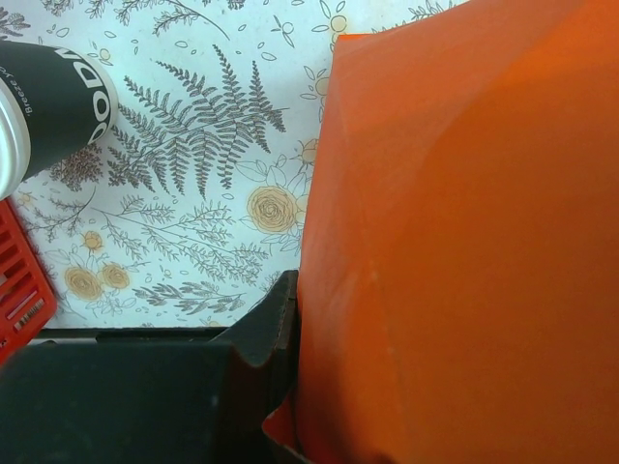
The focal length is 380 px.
Comparing how far point (x=176, y=129) and point (x=175, y=287) are from the camera, the farther is point (x=175, y=287).
From where the picture was taken, point (x=255, y=285) is about 33 cm away.
Point (x=176, y=129) and point (x=259, y=22) are 10 cm apart.
Between point (x=285, y=217) and point (x=259, y=22), the lens is nearest to point (x=259, y=22).
Point (x=104, y=155) appears at a camera distance of 30 cm.
The z-distance from the camera to point (x=128, y=57) is 26 cm.
